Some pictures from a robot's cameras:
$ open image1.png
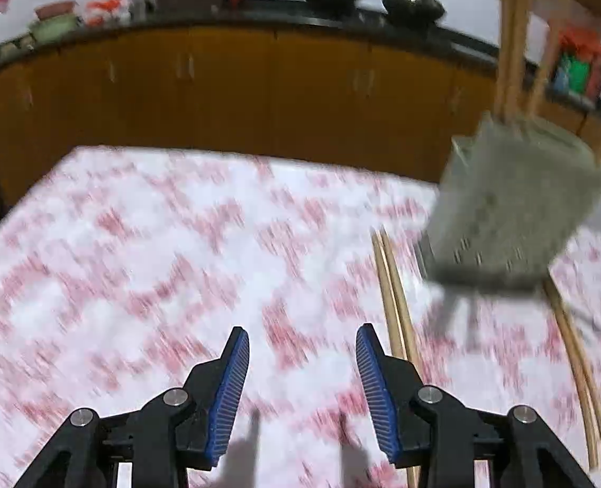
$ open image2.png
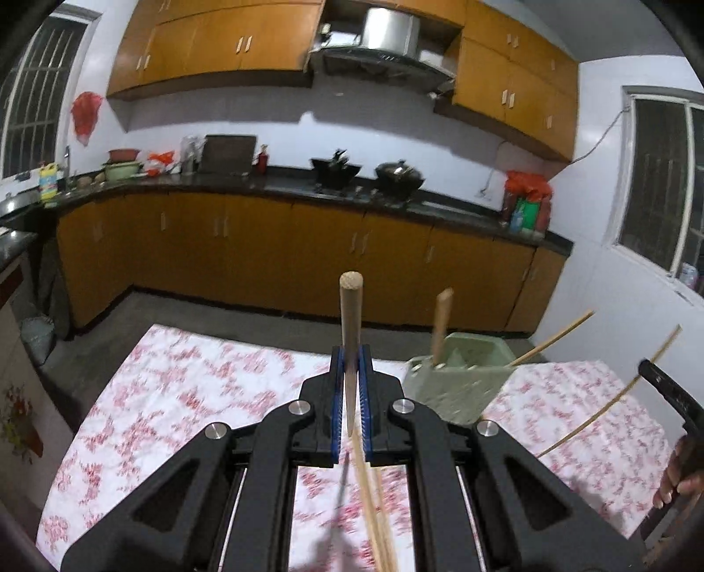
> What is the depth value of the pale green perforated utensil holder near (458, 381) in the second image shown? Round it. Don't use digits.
Eleven inches
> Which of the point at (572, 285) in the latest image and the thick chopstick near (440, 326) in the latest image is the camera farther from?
The point at (572, 285) in the latest image
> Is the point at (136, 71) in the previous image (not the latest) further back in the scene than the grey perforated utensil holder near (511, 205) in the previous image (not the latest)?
Yes
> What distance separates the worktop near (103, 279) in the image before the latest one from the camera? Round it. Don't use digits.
Nine inches
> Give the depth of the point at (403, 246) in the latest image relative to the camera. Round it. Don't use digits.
Fifty-seven inches
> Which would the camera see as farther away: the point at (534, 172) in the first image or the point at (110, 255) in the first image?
The point at (110, 255) in the first image
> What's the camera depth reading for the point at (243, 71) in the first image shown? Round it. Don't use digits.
Forty-eight inches
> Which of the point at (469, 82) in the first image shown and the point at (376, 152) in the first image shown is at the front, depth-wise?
The point at (469, 82) in the first image shown
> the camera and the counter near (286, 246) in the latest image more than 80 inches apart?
No
